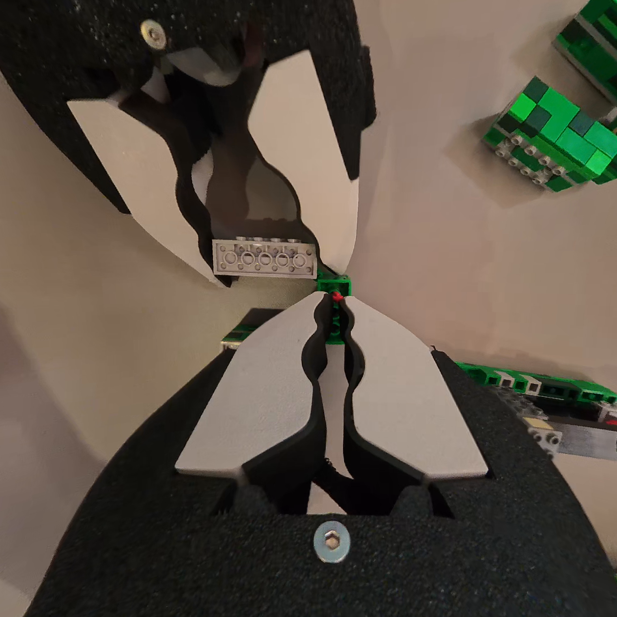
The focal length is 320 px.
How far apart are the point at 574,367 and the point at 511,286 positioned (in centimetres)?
6.8

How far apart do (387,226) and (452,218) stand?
1.43 inches

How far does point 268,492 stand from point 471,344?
0.16 meters

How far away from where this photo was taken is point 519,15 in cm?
15.2

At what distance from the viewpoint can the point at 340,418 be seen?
0.20 metres

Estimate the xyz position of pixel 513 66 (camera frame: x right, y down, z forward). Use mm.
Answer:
(104, -121, 156)

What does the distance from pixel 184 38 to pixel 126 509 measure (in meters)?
0.11

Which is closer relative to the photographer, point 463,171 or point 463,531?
point 463,531

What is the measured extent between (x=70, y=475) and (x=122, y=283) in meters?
0.14

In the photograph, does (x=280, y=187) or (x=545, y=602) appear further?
(x=280, y=187)

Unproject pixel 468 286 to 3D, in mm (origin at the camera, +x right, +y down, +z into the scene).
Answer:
(94, -12, 178)

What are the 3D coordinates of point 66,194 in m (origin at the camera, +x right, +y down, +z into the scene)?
(-0.127, -0.060, 0.184)

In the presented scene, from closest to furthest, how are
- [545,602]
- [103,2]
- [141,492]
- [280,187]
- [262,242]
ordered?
[545,602], [141,492], [103,2], [262,242], [280,187]

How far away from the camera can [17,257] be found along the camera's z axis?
0.632 ft

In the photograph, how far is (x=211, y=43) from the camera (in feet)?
0.29

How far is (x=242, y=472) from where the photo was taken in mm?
63

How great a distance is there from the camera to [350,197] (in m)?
0.12

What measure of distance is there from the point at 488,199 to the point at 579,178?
0.04m

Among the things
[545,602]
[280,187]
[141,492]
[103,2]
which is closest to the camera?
[545,602]

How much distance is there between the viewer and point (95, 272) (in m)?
0.19

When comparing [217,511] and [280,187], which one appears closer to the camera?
[217,511]

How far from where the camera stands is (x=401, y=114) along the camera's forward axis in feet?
0.54

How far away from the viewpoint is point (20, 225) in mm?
189
